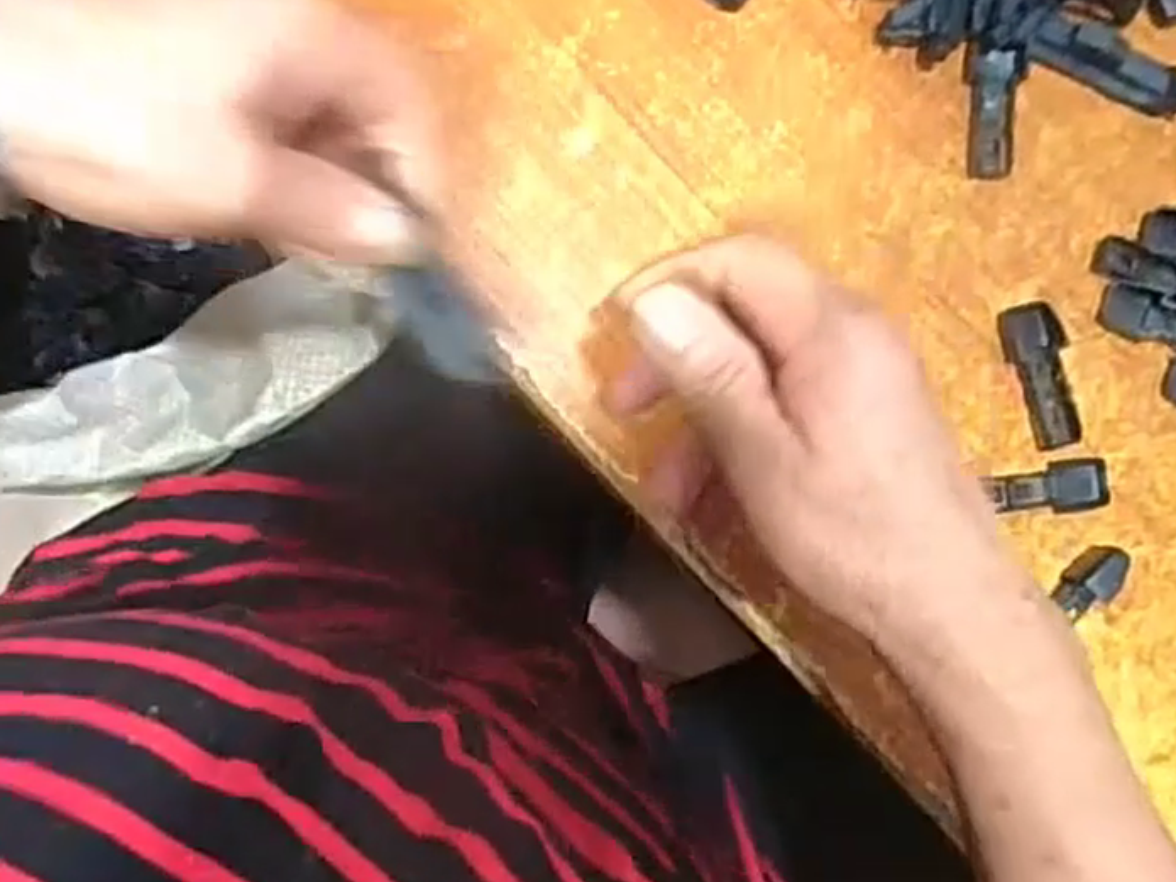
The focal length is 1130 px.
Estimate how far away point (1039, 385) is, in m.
0.389
